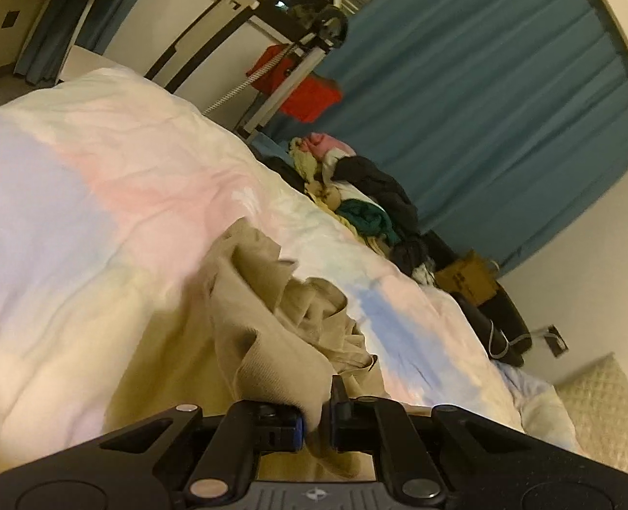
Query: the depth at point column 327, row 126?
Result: approx. 5.7 ft
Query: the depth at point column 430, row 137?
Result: approx. 5.8 ft
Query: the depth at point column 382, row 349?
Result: approx. 2.0 ft
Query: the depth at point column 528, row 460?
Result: approx. 0.2 ft
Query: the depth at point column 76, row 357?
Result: approx. 0.7 ft
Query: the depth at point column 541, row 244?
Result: approx. 6.7 ft
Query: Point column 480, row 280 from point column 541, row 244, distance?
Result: approx. 2.1 ft
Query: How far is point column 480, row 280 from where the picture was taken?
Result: approx. 6.0 ft
